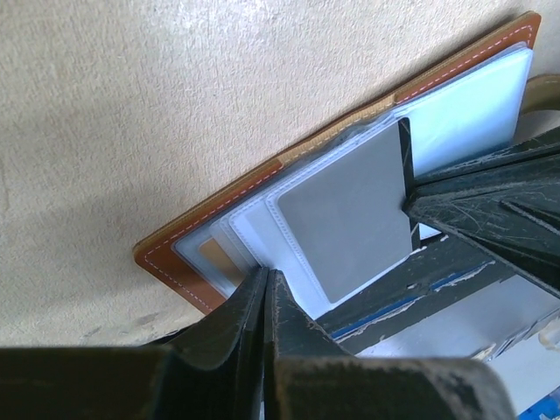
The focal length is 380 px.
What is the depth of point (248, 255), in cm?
14.2
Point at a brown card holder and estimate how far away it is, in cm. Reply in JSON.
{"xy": [156, 257], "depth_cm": 12.5}
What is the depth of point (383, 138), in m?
0.13
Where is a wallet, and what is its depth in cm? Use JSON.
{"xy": [325, 188], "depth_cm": 13.6}
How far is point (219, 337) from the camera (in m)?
0.08
